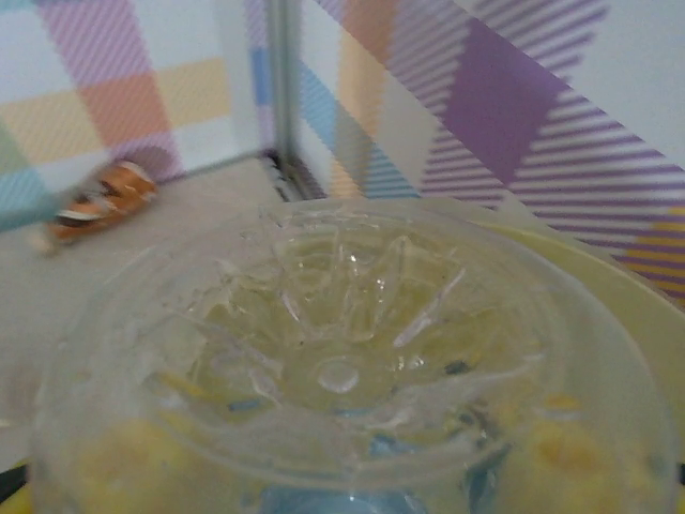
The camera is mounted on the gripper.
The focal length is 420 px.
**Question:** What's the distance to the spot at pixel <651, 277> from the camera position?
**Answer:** ~241 mm.

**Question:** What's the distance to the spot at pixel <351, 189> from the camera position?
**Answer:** ~569 mm.

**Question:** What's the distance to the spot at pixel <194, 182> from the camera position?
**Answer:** ~636 mm.

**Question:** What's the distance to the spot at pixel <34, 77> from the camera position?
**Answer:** ~457 mm.

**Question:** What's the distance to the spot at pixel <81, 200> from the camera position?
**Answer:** ~535 mm.

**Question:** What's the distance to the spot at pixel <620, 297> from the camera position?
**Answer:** ~217 mm.

